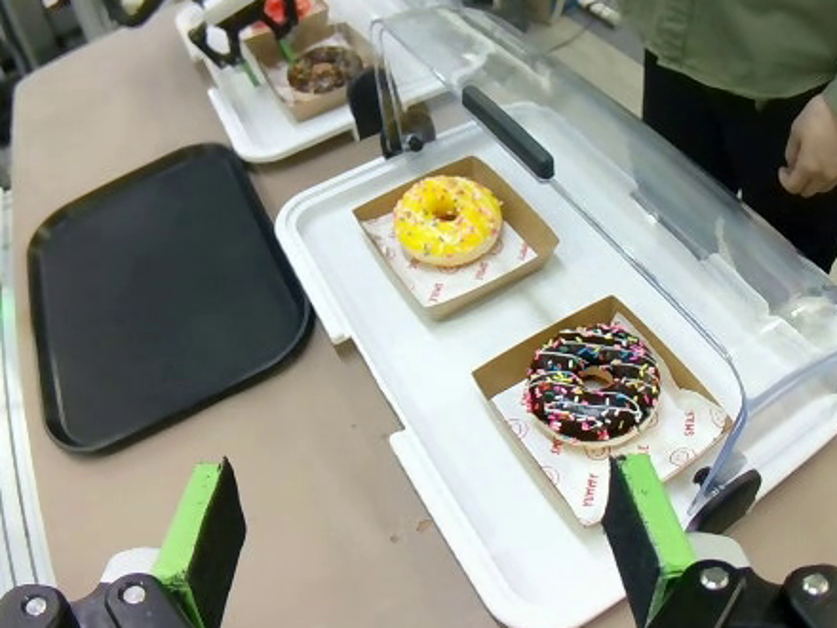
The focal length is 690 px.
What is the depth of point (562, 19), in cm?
266.9
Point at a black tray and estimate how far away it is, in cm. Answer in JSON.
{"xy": [168, 299], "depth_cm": 60.5}
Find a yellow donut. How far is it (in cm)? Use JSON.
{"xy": [447, 217], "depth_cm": 60.5}
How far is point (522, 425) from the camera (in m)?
0.47
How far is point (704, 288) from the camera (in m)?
0.36
